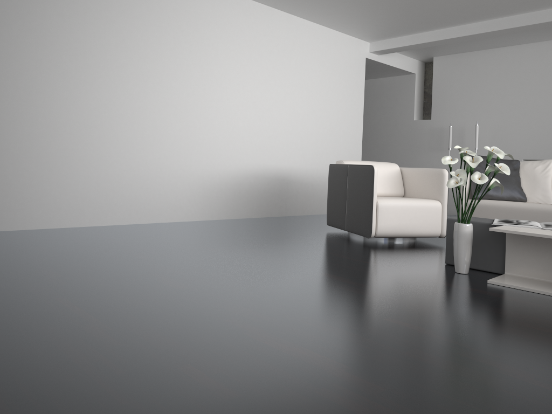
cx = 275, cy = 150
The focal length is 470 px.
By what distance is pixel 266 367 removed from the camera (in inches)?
56.7

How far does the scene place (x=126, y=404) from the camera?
1.18 metres

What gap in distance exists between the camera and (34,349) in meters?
1.49

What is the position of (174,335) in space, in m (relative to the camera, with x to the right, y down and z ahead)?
(-0.36, 0.65, 1.67)

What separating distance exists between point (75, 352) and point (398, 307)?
4.43 feet

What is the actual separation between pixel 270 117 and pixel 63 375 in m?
4.49

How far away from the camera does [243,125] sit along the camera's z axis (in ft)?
17.6

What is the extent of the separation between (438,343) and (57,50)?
12.0 feet

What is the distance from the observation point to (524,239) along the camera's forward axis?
2.86 m

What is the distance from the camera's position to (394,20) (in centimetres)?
592

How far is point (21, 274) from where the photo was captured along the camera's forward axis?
7.92ft

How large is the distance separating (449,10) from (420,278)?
379cm

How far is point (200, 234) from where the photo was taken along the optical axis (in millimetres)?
4050

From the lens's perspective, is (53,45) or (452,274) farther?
(53,45)

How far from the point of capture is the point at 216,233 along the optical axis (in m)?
4.16

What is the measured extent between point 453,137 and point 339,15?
9.47 ft

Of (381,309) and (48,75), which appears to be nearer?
(381,309)

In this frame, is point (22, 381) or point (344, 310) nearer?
point (22, 381)

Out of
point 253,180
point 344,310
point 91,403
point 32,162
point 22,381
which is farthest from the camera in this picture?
point 253,180

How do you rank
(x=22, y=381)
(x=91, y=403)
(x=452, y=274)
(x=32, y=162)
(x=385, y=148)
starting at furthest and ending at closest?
(x=385, y=148) > (x=32, y=162) > (x=452, y=274) > (x=22, y=381) > (x=91, y=403)

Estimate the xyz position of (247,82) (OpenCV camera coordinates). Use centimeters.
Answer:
(-33, -77, 541)

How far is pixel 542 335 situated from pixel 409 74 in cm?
657

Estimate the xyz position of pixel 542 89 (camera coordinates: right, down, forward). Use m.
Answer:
(3.64, -0.83, 6.50)
